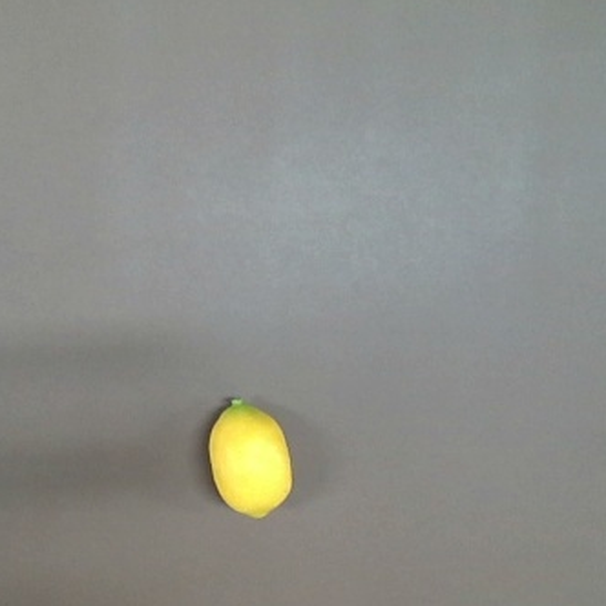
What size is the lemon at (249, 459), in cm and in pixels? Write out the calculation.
Actual span ~ 8.9 cm
Edge pixels: (241, 399), (258, 517)
Apparent span = sqrt((258 - 241)**2 + (517 - 399)**2) = 119 px
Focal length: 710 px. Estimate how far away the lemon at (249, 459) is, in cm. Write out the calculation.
Distance from the camera = focal length * actual span / apparent span = 710 * 8.9 / 119 = 53.1 cm
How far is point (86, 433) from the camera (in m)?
0.578
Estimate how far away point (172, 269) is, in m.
0.557
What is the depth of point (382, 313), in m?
0.558
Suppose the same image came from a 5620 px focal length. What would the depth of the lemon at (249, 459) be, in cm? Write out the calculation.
Distance from the camera = focal length * actual span / apparent span = 5620 * 8.9 / 119 = 420.3 cm
